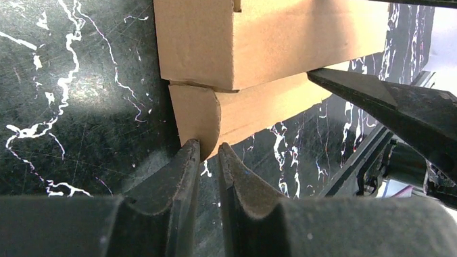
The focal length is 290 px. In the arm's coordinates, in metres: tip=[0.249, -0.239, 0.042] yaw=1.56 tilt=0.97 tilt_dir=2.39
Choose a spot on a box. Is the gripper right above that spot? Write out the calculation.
Box: pixel (252, 29)
Spot straight below the gripper: (206, 146)
Error right in the image ≈ 0.001 m
Error up in the image ≈ 0.057 m
Image right, in the arm's axes = (cos(yaw), sin(yaw)) = (cos(1.56), sin(1.56)) = (0.011, 1.000)
Image up, in the arm's axes = (-sin(yaw), cos(yaw)) = (-1.000, 0.011)
Move = error right × image right + error up × image up = 0.001 × (0.011, 1.000) + 0.057 × (-1.000, 0.011) = (-0.057, 0.002) m
Target = tip + move = (0.249, -0.239) + (-0.057, 0.002) = (0.192, -0.237) m
Length of the move = √((-0.057)² + 0.002²) = 0.057 m
Lined up (within 0.02 m)? 0.057 ≥ 0.02, so no
